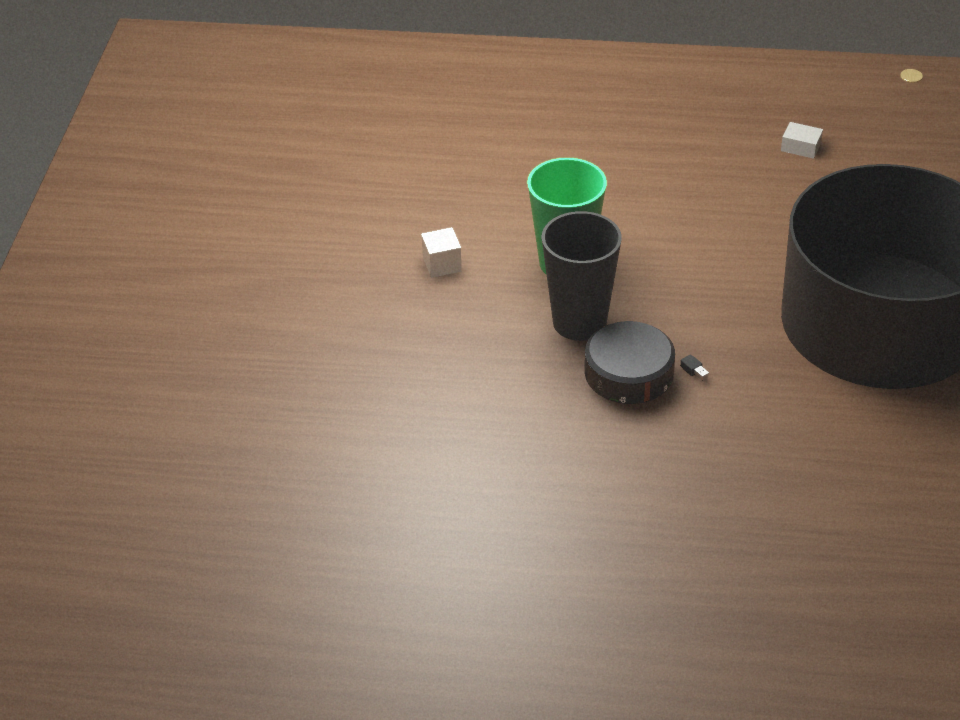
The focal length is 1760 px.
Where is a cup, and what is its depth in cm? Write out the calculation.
Position in the image: (580, 281)
Edges: (582, 211), (582, 340)
Size in the image = 340 − 211 = 129 px
Real size ≈ 12.6 cm
Distance = focal length × real size ÷ size in the image = 1760 × 12.6 ÷ 129 = 171.9 cm
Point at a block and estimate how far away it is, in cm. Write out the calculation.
Position in the image: (441, 252)
Edges: (437, 231), (446, 274)
Size in the image = √((446 − 437)² + (274 − 231)²) = 44 px
Real size ≈ 4.5 cm
Distance = focal length × real size ÷ size in the image = 1760 × 4.5 ÷ 44 = 180.0 cm
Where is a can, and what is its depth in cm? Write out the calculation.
Position in the image: (629, 362)
Edges: (585, 362), (674, 362)
Size in the image = 674 − 585 = 89 px
Real size ≈ 8.3 cm
Distance = focal length × real size ÷ size in the image = 1760 × 8.3 ÷ 89 = 164.1 cm
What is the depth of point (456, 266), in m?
1.793
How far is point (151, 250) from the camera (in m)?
1.835
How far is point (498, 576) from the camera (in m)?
1.512
